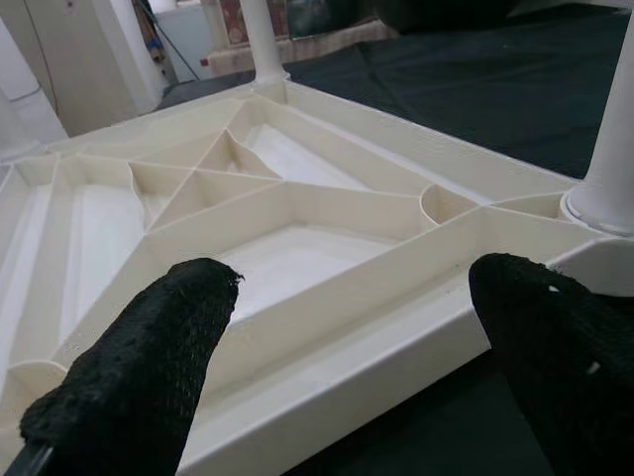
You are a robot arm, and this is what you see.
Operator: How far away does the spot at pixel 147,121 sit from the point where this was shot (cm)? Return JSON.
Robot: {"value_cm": 45.6}
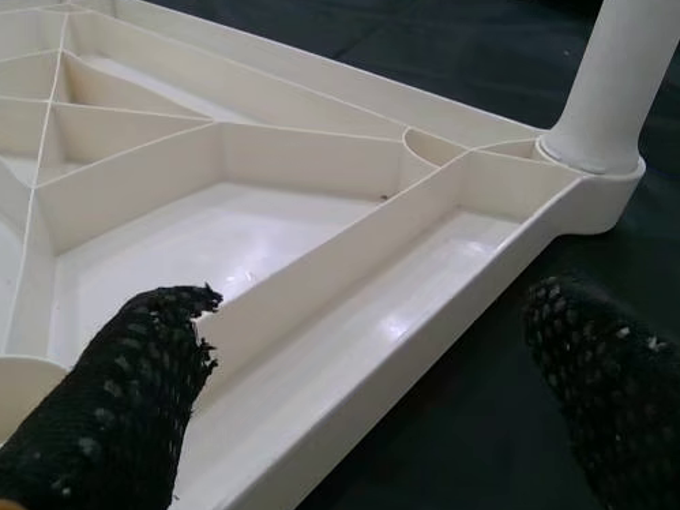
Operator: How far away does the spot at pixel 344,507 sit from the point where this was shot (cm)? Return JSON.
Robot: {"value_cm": 14.7}
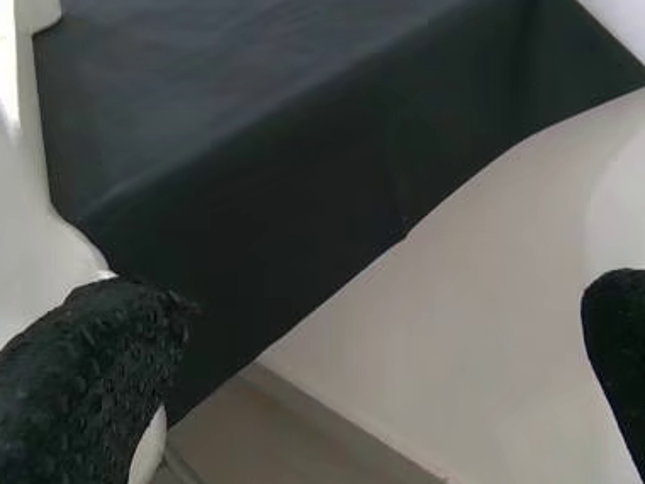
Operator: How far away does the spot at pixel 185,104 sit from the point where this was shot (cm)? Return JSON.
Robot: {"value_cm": 37.1}
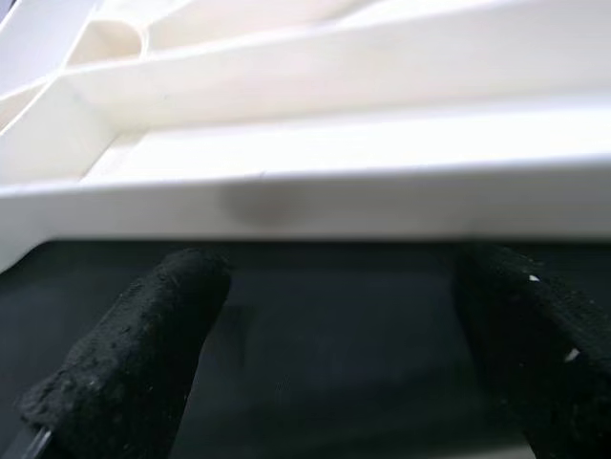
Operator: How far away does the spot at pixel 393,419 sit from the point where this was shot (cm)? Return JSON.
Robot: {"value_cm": 9.2}
